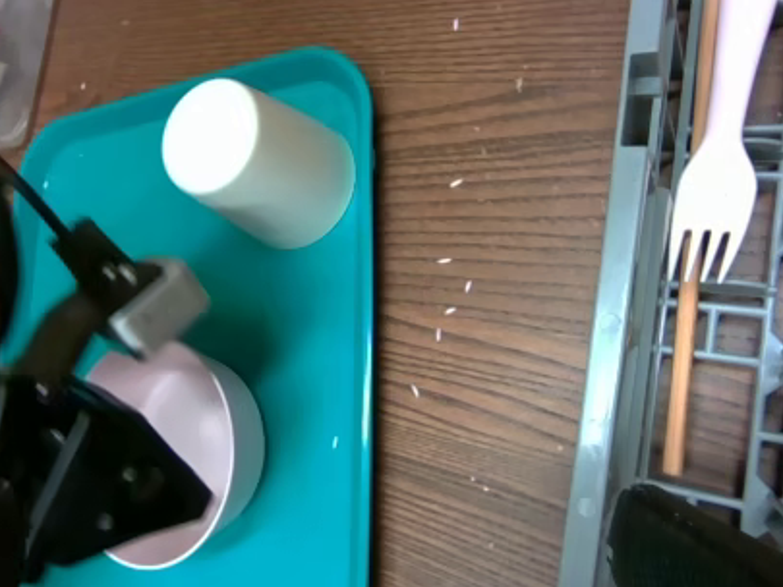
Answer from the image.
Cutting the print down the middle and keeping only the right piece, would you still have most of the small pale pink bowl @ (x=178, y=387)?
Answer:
no
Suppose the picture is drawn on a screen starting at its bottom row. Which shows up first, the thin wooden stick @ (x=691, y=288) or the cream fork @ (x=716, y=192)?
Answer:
the thin wooden stick
